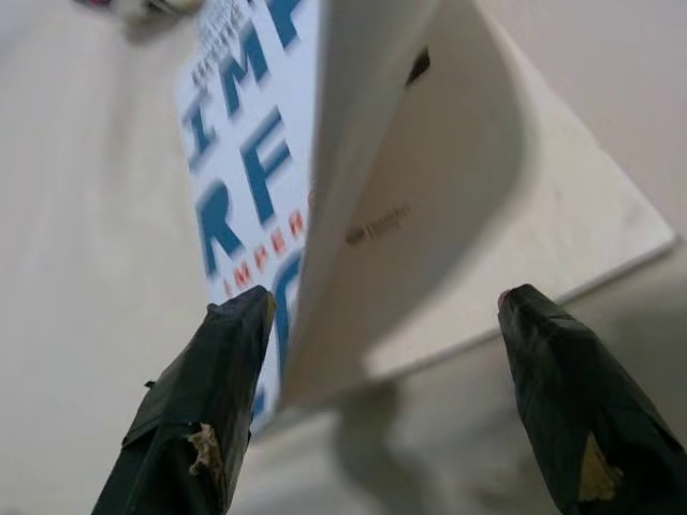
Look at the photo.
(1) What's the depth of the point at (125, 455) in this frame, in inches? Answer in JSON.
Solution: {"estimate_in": 2.5}
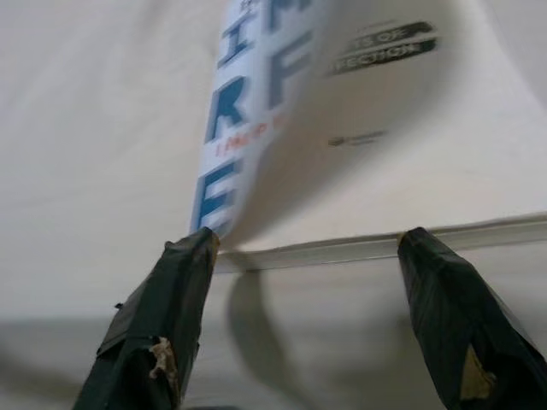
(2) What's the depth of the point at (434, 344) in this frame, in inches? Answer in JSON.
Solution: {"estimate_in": 3.2}
